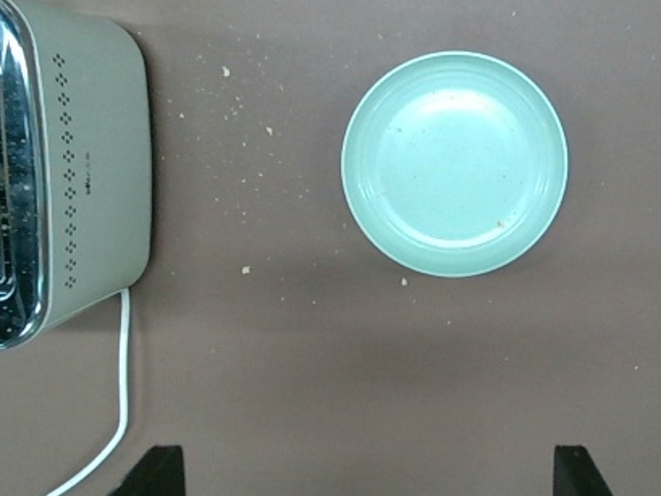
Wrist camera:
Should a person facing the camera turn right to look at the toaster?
yes

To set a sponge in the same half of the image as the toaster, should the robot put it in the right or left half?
left

